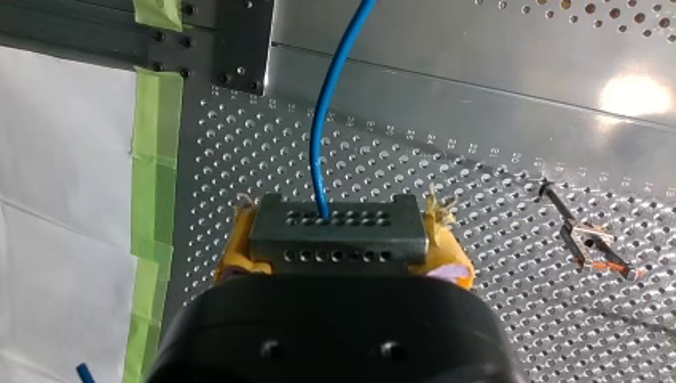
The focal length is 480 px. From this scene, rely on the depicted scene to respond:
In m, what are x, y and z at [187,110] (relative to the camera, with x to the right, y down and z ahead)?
(-0.154, -0.089, 0.494)

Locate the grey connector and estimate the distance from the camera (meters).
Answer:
(335, 229), 0.117 meters

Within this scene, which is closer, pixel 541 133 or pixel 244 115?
pixel 541 133

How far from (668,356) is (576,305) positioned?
0.109 meters

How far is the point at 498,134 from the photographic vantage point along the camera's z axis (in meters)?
0.446

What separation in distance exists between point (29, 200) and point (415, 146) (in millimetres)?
458

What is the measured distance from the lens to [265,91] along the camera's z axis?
47.2 cm

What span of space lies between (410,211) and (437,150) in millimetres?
349

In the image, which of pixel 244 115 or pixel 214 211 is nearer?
pixel 244 115

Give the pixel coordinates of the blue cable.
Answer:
(322,104)

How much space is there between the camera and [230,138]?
49.7cm

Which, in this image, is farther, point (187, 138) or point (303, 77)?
point (187, 138)

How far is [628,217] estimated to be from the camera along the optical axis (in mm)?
448

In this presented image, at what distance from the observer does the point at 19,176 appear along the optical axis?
0.561m

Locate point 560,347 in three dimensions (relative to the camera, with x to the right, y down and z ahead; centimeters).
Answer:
(23.6, 15.8, 50.6)

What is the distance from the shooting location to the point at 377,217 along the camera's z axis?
122 mm

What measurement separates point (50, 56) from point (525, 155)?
494mm

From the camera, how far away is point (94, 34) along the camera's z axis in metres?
0.489

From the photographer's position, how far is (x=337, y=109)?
1.527 feet
